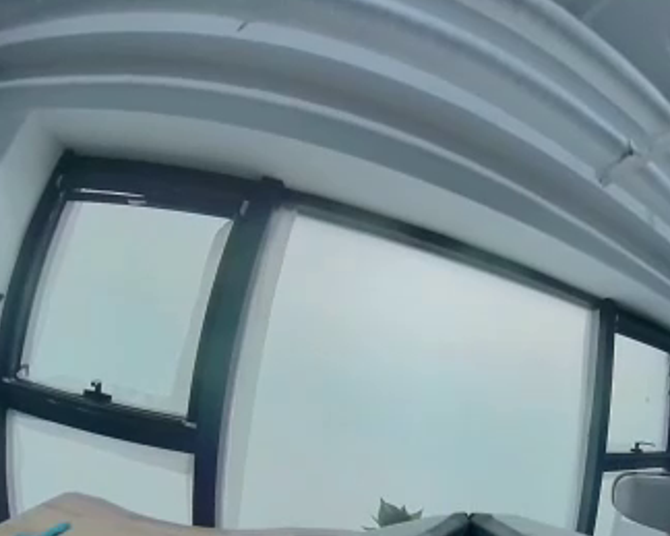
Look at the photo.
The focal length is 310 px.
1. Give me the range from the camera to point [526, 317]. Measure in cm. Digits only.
122.4
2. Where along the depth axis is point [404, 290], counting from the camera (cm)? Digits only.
122.4
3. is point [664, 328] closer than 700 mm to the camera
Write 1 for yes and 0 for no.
0
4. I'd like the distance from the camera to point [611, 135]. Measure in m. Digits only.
0.762
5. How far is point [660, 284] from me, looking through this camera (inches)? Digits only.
39.1
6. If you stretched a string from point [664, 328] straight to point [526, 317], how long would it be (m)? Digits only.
1.130
